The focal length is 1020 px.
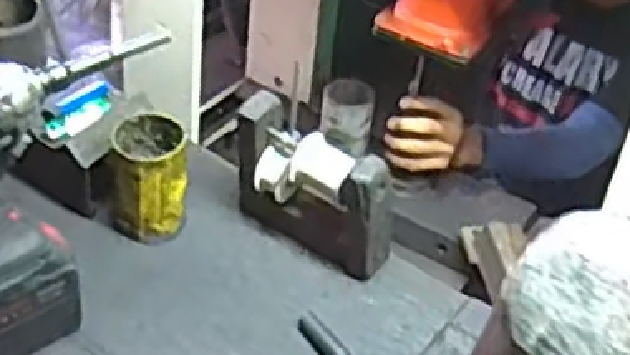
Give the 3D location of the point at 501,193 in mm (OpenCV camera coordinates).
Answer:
(253, 21, 1412)

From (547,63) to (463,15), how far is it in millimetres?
549

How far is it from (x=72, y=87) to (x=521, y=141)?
652 mm

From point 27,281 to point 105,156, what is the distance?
0.216 metres

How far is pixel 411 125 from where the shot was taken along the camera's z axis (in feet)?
4.236

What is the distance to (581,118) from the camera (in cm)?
152.3

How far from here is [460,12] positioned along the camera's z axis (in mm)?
1176

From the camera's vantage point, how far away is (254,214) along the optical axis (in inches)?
41.53

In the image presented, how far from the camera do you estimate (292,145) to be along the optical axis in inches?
39.75

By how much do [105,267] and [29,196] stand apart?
13.4 centimetres

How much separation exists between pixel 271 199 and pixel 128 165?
0.483ft

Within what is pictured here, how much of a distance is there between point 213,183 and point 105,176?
0.122 meters

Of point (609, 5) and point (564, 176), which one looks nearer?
point (564, 176)

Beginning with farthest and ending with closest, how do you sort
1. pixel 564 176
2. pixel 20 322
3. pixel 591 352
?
pixel 564 176
pixel 20 322
pixel 591 352

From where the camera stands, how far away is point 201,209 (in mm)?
1091

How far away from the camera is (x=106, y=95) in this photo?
109.8 centimetres

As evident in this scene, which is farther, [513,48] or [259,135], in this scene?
[513,48]

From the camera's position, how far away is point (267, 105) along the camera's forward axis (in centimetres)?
101.0

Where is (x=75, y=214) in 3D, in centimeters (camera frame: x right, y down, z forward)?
(-26.0, 4.1, 109.1)

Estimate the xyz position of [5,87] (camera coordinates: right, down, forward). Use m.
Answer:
(-0.237, -0.069, 0.762)

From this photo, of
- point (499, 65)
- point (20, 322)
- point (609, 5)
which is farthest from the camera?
point (499, 65)

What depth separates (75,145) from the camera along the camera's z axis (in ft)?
3.380
